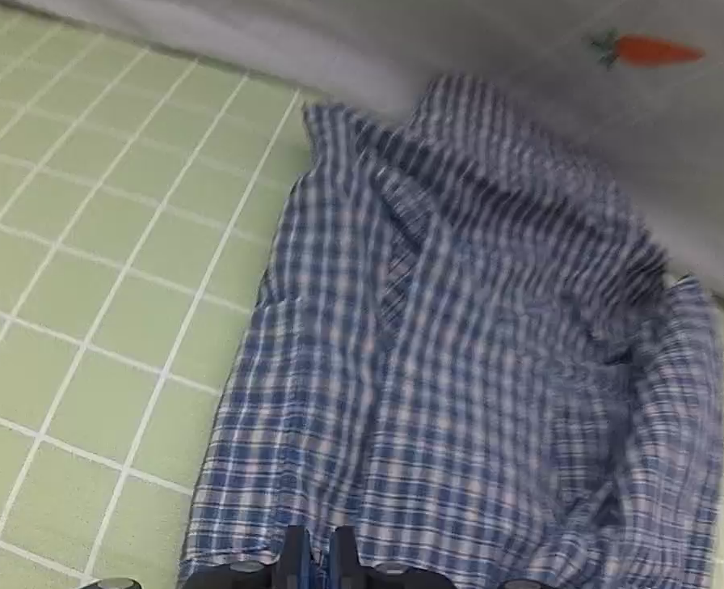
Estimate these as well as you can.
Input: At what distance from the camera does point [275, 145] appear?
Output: About 377 millimeters from the camera.
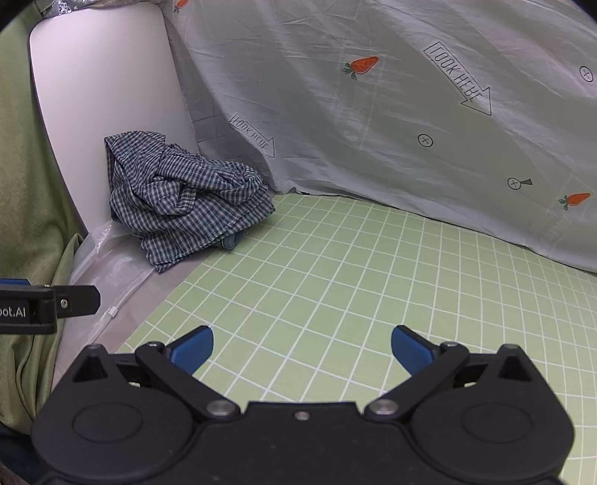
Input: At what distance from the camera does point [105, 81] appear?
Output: About 385 millimeters from the camera.
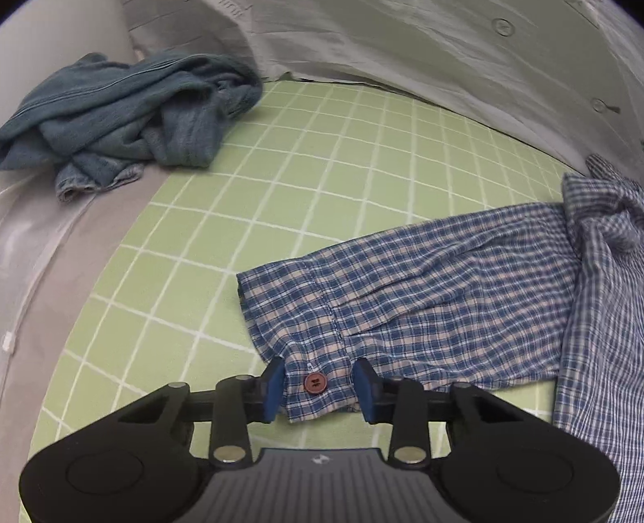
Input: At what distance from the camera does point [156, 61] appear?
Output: About 220 millimeters from the camera.
